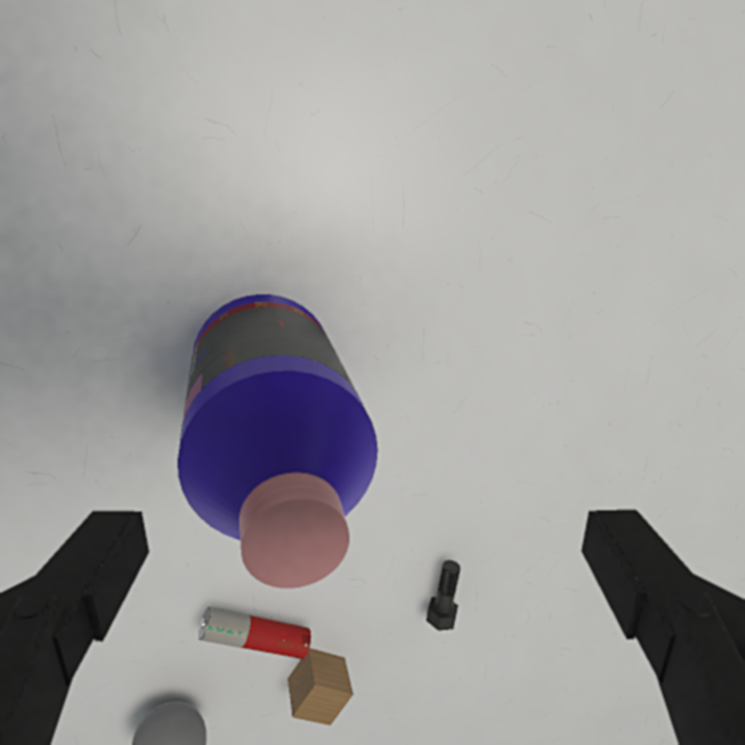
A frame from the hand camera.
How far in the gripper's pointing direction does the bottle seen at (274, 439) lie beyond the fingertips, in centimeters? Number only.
4.8

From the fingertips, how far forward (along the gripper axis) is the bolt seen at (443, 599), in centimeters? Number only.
17.2

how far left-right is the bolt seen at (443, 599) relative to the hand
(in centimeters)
right: 4.8

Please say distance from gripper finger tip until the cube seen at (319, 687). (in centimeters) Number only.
26.8

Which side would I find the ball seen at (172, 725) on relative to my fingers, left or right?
left

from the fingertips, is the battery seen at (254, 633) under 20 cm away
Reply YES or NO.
NO

